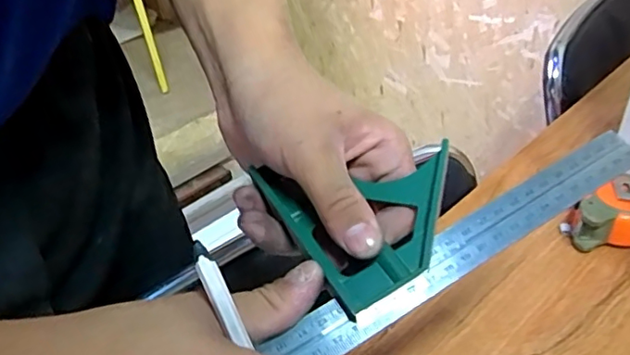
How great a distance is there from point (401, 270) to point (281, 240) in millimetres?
63

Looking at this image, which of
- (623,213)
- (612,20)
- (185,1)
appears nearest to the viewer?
(185,1)

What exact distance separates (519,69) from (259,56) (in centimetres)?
120.8

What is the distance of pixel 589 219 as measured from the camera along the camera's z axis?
1.595 ft

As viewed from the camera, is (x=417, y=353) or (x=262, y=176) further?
(x=417, y=353)

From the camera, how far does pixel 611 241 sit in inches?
19.67

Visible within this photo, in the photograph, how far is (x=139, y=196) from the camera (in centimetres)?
46.9

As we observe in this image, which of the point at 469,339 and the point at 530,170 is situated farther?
the point at 530,170

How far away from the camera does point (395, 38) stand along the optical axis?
1.599 m

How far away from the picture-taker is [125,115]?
0.454m

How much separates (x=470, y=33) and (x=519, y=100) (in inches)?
8.22

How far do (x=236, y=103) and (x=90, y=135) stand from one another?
6.48 inches

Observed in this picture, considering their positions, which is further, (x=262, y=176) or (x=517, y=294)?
(x=517, y=294)

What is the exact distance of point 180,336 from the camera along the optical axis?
19.8cm

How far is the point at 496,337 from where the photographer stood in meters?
0.442

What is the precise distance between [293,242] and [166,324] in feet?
0.299

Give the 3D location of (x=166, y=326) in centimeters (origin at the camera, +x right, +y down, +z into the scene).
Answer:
(-5.1, 5.2, 20.1)

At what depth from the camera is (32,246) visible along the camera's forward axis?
38.6cm

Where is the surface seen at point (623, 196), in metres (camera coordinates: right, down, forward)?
(0.293, 0.018, 0.508)

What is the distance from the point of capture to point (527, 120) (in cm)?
139.1

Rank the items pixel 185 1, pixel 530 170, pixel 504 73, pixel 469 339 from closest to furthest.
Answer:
pixel 185 1 → pixel 469 339 → pixel 530 170 → pixel 504 73

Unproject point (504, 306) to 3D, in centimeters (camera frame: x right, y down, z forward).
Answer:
(16.3, 11.1, 46.6)
